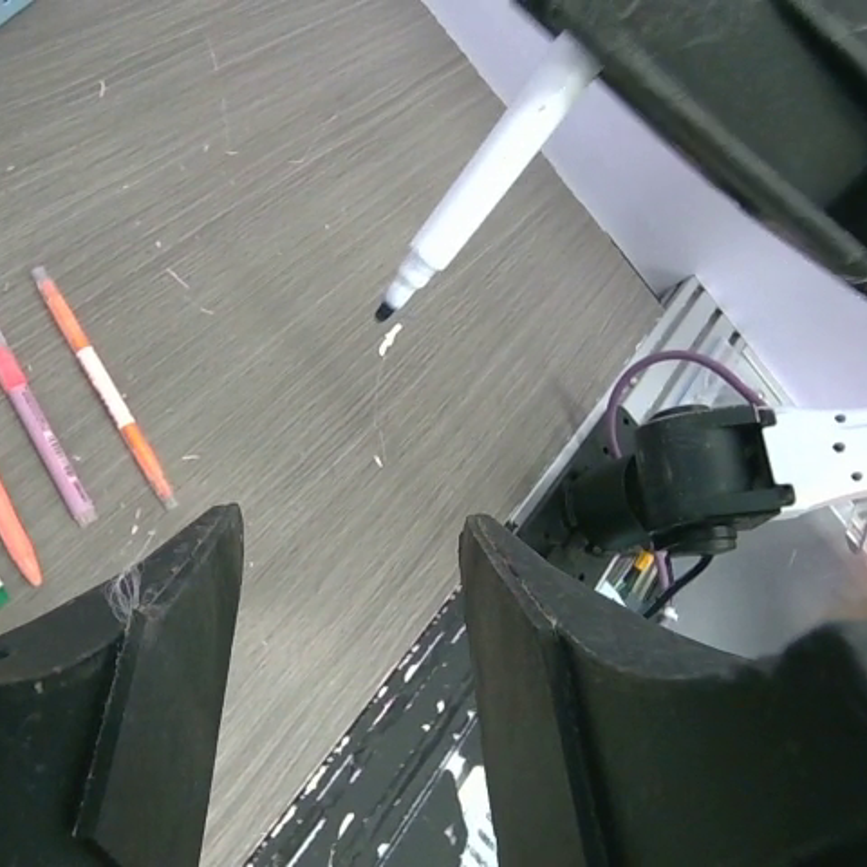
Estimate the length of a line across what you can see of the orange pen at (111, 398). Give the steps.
Actual span: about 15.4 cm
Opposite edges: (35, 267), (174, 507)
Span in the image = sqrt((174 - 35)^2 + (507 - 267)^2) = 277 px
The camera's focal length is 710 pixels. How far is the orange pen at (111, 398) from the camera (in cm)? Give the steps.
Depth = focal length * actual span / span in the image = 710 * 15.4 / 277 = 39.5 cm
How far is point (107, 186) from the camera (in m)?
0.43
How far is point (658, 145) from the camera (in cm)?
63.4
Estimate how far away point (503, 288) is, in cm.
56.8
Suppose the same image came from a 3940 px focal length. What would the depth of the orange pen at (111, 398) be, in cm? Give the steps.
Depth = focal length * actual span / span in the image = 3940 * 15.4 / 277 = 219.0 cm
